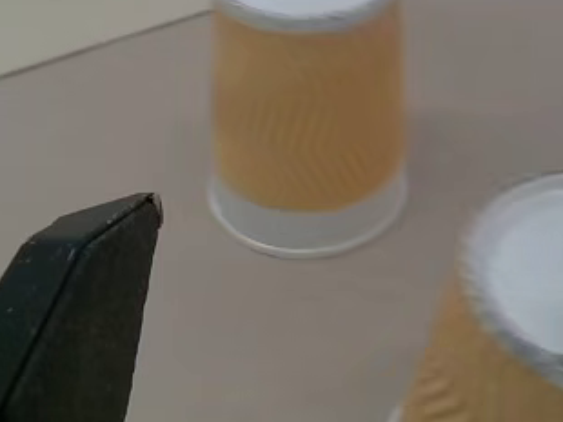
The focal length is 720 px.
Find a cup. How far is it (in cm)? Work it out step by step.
Pixel: (307, 182)
Endpoints: (213, 95), (402, 95)
Size in pixels = 402 - 213 = 189 px
True size ~ 5.8 cm
Distance = focal length * true size / size in pixels = 720 * 5.8 / 189 = 22.1 cm
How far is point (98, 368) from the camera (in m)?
0.078
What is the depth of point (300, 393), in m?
0.197
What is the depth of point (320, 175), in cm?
21.6
